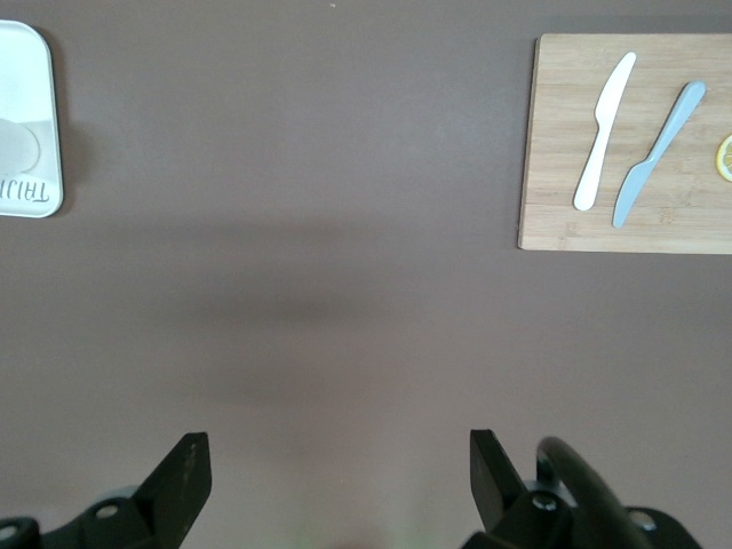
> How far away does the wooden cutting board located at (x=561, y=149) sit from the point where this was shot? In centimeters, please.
Roughly 50.4 centimeters.
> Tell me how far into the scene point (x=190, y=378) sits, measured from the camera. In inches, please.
Roughly 23.5 inches from the viewpoint.
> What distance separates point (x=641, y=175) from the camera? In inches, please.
19.9 inches from the camera.
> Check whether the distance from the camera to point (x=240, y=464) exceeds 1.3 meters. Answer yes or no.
No.
